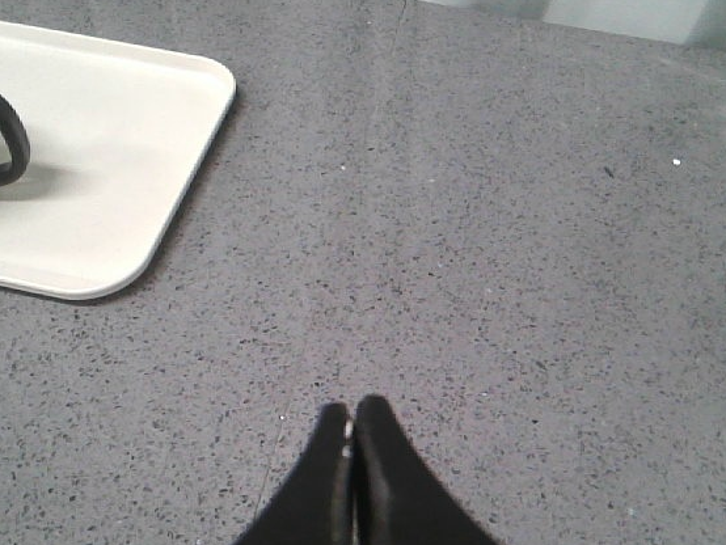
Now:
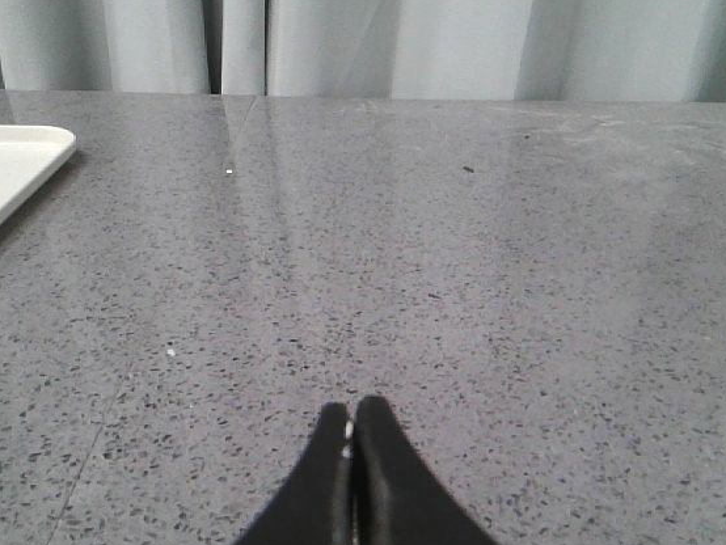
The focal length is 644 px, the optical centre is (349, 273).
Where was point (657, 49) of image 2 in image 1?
out of view
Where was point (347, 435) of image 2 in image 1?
on the gripper
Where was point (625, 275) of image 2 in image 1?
[722, 368]
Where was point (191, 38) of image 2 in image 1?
out of view
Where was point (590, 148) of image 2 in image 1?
out of view
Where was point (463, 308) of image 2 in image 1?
[563, 386]
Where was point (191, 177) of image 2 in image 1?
[338, 146]
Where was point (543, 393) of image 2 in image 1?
[610, 505]
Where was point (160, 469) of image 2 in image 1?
hidden
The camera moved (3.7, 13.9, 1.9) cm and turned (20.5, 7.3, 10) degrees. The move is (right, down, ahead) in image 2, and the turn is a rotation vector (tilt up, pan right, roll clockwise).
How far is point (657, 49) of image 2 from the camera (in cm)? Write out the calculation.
Match in image 1: out of view, so can't triangulate
Depth by eye ≈ 61.0 cm
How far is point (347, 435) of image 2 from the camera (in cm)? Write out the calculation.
Match in image 1: it moves with the camera, so can't triangulate
Depth by eye ≈ 9.8 cm
